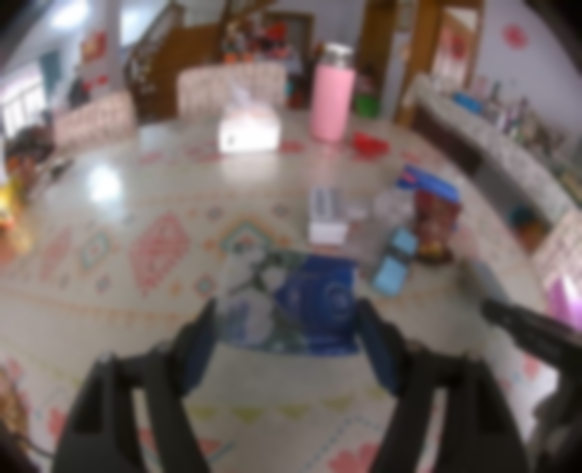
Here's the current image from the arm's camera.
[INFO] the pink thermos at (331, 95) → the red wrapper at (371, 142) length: 11 centimetres
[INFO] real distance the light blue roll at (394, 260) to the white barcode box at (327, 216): 7 centimetres
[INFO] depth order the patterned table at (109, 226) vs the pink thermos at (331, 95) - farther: The pink thermos
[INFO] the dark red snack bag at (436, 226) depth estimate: 19 centimetres
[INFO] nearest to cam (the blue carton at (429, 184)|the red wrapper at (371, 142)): The blue carton
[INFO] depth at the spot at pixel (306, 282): 11 centimetres
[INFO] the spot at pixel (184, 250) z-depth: 20 centimetres
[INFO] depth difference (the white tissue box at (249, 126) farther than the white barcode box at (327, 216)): 11 centimetres
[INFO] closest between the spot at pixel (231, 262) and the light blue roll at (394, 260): The spot at pixel (231, 262)
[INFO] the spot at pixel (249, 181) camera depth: 28 centimetres
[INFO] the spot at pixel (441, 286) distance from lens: 19 centimetres
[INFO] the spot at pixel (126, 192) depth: 26 centimetres
